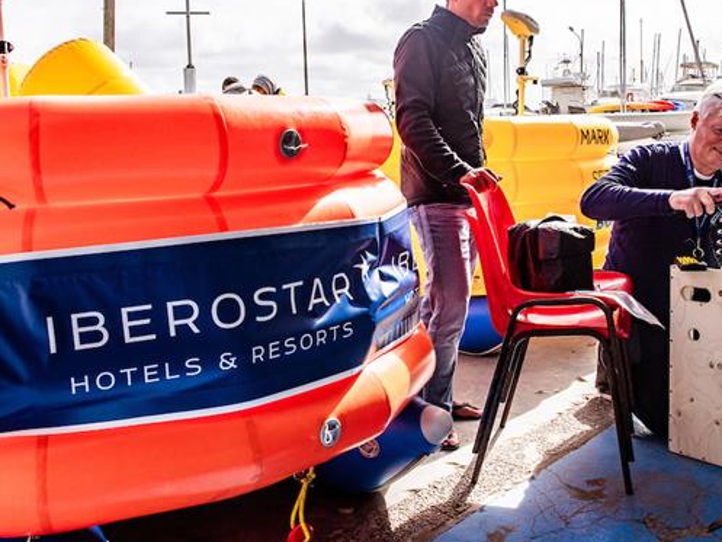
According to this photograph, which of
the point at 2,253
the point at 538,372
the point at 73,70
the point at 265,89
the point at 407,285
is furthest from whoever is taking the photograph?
the point at 265,89

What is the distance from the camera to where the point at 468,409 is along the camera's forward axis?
402 cm

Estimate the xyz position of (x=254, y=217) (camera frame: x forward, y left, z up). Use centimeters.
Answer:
(245, 32, 16)

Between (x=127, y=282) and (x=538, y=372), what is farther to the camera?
(x=538, y=372)

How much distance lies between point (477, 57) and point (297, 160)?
1.65 metres

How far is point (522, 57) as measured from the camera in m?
6.80

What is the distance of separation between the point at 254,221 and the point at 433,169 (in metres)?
1.28

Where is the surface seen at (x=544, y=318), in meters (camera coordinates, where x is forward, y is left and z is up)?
(3.29, -0.73, -0.19)

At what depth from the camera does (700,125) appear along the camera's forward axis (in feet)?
11.3

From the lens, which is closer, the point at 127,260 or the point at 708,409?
the point at 127,260

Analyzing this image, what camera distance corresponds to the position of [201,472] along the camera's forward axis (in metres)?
2.34

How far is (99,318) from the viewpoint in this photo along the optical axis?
2.26m

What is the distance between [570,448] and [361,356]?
4.31 feet

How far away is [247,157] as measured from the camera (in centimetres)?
240

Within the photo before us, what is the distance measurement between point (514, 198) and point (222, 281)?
3.56 m

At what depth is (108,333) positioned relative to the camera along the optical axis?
227cm

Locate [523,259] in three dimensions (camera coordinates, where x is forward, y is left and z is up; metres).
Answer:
(3.22, -0.64, 0.05)

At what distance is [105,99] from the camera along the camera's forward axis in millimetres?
2260

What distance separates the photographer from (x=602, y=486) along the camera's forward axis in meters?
3.22

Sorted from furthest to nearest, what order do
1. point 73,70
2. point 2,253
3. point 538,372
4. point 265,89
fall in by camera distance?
1. point 265,89
2. point 538,372
3. point 73,70
4. point 2,253

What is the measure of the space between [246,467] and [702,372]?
1922mm

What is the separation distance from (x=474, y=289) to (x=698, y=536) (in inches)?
106

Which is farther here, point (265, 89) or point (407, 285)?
point (265, 89)
